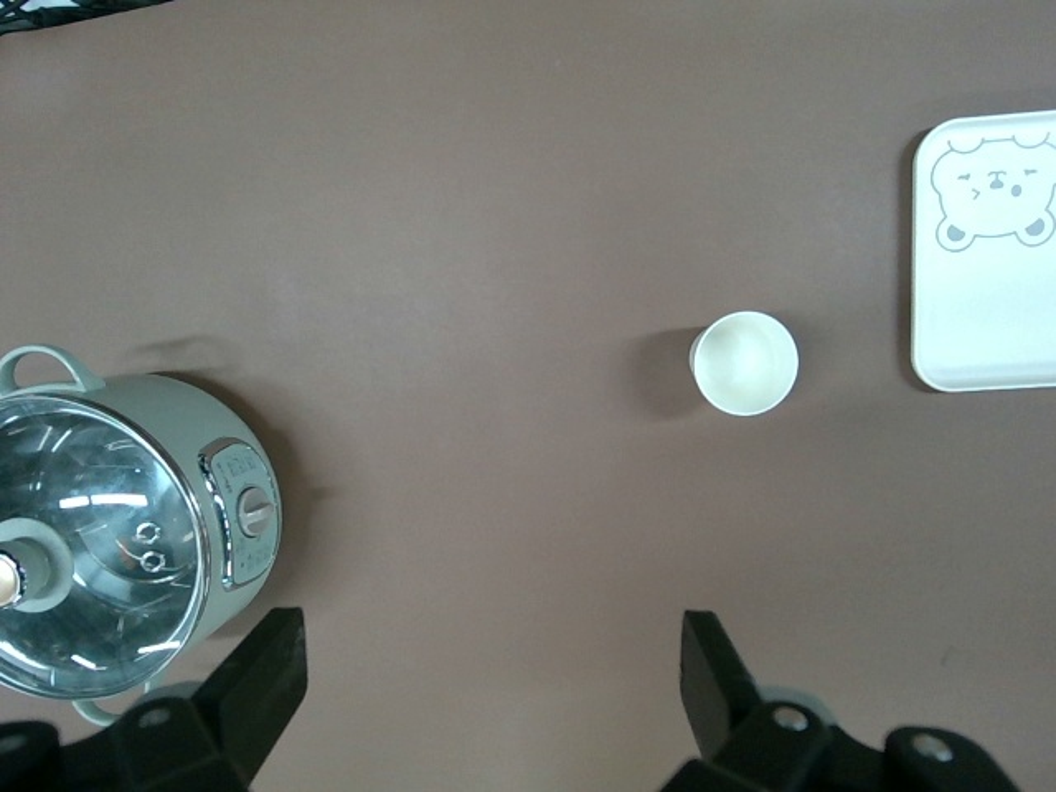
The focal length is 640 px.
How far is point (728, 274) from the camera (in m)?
0.55
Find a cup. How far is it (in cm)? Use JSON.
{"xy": [743, 358], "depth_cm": 55.5}
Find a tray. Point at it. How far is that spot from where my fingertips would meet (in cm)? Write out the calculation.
Where the fingertips would meet: pixel (493, 645), depth: about 16.4 cm
Tray: pixel (984, 172), depth: about 52.0 cm
Forward = object depth - fingertip depth = 52.0 - 16.4 = 35.6 cm
Right of the fingertips: about 38.0 cm
Down from the fingertips: about -25.2 cm
Distance = sqrt(forward^2 + right^2 + down^2) = sqrt(35.6^2 + 38.0^2 + (-25.2)^2) = 57.8 cm
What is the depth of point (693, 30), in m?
0.53
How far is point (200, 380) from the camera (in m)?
0.60
